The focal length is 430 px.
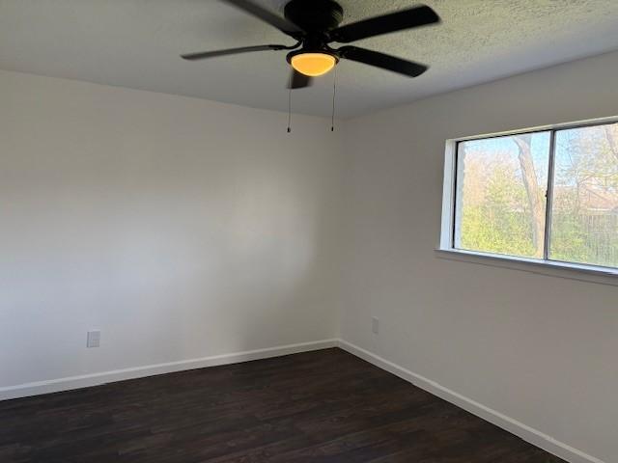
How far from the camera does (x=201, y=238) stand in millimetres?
3652

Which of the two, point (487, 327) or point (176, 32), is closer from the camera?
point (176, 32)

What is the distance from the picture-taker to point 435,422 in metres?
2.86

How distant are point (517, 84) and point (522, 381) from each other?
6.19 ft

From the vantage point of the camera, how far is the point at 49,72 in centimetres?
294

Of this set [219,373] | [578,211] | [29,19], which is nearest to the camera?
[29,19]

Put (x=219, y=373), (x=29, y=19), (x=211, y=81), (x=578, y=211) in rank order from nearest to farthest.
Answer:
(x=29, y=19)
(x=578, y=211)
(x=211, y=81)
(x=219, y=373)

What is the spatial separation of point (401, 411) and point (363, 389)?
16.4 inches

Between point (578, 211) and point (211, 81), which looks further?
point (211, 81)

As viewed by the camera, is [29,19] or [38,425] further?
[38,425]

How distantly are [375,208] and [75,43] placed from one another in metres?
2.59

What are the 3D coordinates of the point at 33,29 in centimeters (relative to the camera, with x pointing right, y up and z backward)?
(-141, 104, -220)

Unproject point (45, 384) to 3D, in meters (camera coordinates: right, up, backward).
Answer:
(-1.91, -1.11, -3.11)

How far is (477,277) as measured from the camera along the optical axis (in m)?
2.99

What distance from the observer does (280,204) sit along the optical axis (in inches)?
158

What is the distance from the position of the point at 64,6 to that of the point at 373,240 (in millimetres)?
2855

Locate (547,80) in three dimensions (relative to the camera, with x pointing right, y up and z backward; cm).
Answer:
(142, 90, -256)

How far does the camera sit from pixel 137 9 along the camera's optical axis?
6.30ft

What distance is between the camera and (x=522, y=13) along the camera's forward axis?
1.87 m

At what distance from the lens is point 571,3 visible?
69.6 inches

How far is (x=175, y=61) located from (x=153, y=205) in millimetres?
1247

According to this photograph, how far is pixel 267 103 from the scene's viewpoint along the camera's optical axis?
363 centimetres

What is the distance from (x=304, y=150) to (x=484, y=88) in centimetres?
173
